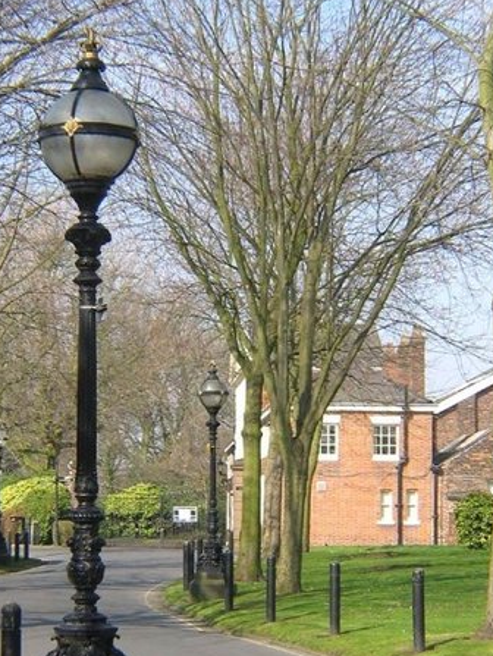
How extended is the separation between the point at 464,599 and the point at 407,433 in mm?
37794

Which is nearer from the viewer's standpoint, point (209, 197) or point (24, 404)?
point (209, 197)

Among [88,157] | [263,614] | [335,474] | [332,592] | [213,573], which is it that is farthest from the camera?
[335,474]

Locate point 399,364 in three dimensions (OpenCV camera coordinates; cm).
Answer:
(459, 110, 4387)

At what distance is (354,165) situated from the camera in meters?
27.3

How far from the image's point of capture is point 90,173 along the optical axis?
30.3 feet

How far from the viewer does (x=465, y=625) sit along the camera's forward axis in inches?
786

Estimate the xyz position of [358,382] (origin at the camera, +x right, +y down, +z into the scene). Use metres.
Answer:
(3.16, 1.53, 41.29)

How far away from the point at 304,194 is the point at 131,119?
1799 centimetres

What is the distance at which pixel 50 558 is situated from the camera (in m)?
52.3

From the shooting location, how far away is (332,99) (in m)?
26.6

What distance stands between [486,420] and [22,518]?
2127 centimetres

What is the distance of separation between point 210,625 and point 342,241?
1026 cm

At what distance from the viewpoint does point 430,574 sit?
3344 cm

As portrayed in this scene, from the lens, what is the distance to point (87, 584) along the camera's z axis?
8.98m

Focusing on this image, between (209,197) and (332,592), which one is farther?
(209,197)

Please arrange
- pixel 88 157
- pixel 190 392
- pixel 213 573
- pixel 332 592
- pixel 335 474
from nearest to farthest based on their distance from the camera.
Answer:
1. pixel 88 157
2. pixel 332 592
3. pixel 213 573
4. pixel 335 474
5. pixel 190 392

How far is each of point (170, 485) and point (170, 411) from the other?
4.37 m

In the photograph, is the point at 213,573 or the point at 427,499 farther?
the point at 427,499

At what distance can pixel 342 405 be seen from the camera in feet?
206

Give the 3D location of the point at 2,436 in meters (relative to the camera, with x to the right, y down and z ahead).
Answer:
(-7.72, 3.43, 46.22)

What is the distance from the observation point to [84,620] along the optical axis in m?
8.82

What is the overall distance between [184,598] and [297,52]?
1072 centimetres
